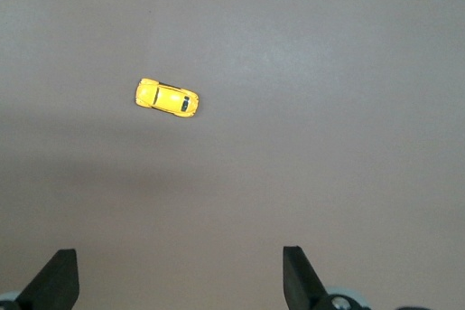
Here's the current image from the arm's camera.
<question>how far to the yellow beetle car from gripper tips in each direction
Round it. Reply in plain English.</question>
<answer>3 cm to the left, 5 cm up and 42 cm forward, relative to the hand.</answer>
